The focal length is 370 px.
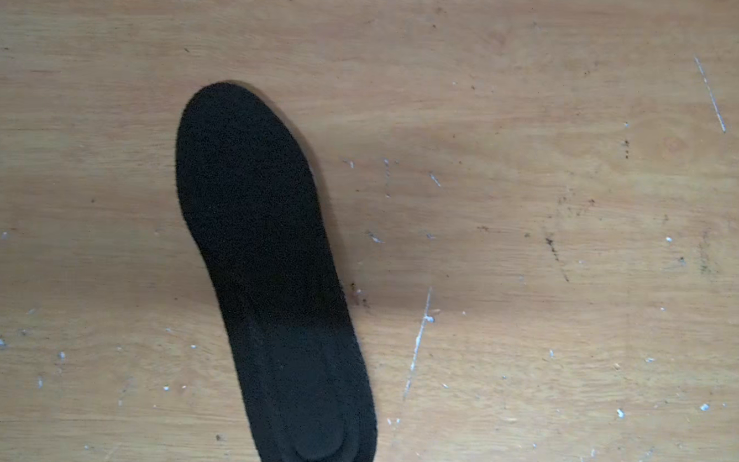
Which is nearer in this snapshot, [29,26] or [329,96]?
[329,96]

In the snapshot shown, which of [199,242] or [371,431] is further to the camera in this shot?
[199,242]

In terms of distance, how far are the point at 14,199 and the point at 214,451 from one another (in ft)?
0.618

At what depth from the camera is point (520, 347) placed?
0.200m

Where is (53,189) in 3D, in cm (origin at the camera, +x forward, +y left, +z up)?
(23.9, 19.1, 2.2)

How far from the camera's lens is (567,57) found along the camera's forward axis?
9.64 inches

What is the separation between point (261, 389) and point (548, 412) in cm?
15.8

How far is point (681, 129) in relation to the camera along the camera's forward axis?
228mm

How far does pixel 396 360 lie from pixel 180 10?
25.5 centimetres

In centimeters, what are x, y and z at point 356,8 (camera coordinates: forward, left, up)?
(26.2, 0.7, 13.6)

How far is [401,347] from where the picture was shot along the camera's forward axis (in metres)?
0.204

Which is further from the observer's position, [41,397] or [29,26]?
[29,26]

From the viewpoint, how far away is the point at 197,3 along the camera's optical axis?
0.268 meters

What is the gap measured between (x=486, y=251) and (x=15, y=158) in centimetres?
29.3

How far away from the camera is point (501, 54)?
0.813 feet

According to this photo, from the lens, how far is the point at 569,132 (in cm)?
23.2

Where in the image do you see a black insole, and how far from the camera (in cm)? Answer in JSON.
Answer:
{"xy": [271, 295], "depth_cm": 21.3}

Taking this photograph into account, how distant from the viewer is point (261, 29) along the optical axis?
10.28 inches
